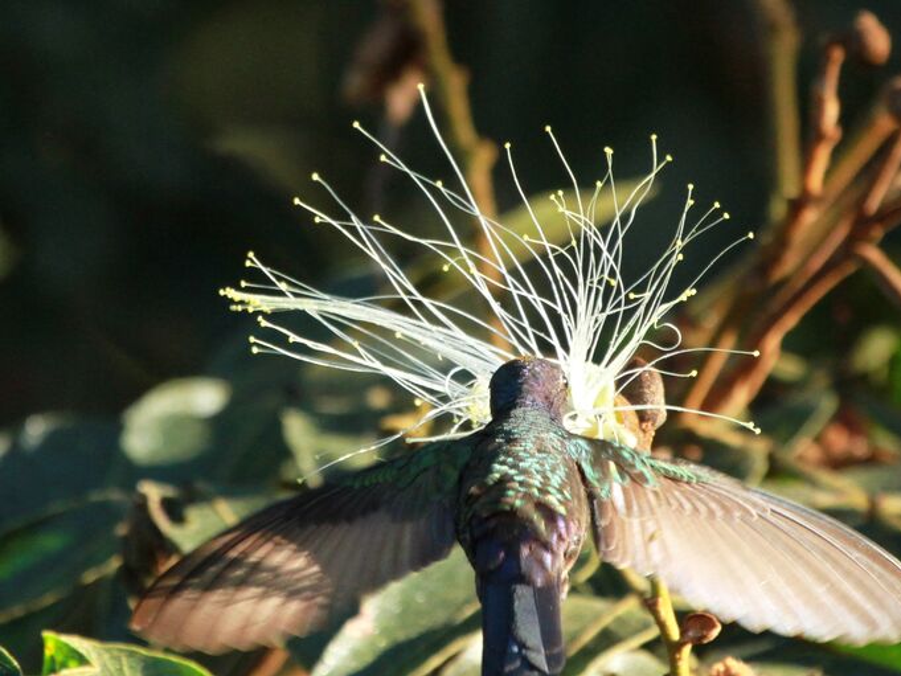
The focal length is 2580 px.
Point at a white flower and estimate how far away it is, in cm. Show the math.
Pixel: (507, 290)
Edges: (233, 306), (749, 234)
Size in pixels = √((749 − 233)² + (306 − 234)²) = 521 px
Physical size ≈ 12.7 cm
Depth = focal length × physical size / size in pixels = 2580 × 12.7 / 521 = 62.9 cm
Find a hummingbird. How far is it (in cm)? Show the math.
Pixel: (529, 556)
Edges: (139, 602), (900, 562)
Size in pixels = √((900 − 139)² + (602 − 562)²) = 762 px
Physical size ≈ 16.1 cm
Depth = focal length × physical size / size in pixels = 2580 × 16.1 / 762 = 54.5 cm
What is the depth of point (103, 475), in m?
0.745
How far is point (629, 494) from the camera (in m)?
0.551
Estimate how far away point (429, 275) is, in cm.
75.0
